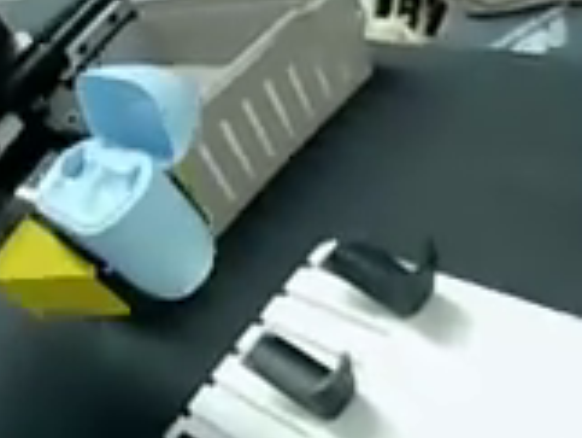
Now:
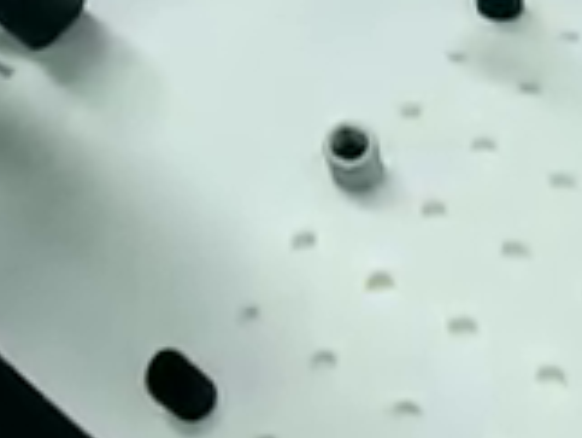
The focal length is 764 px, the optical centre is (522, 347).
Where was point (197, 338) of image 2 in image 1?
out of view
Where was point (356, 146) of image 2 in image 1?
out of view
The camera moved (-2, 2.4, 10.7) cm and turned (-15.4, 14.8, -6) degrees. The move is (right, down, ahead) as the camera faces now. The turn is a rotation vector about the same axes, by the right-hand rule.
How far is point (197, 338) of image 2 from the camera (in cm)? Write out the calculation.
Match in image 1: out of view, so can't triangulate
Depth by eye ≈ 14.9 cm
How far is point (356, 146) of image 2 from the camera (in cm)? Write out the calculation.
Match in image 1: out of view, so can't triangulate
Depth by eye ≈ 15.7 cm
